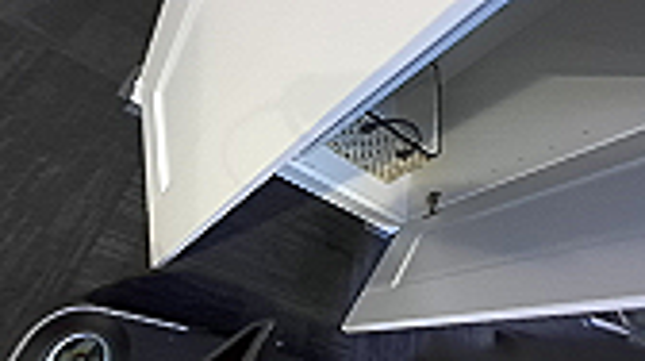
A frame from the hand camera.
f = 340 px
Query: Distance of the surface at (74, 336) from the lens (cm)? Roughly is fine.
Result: 35 cm
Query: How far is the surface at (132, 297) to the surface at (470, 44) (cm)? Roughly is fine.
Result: 112 cm
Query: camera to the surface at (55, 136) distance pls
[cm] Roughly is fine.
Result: 64 cm
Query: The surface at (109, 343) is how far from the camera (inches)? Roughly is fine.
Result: 14 in
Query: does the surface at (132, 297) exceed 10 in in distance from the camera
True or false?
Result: True
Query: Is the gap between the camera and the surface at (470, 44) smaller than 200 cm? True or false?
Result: True
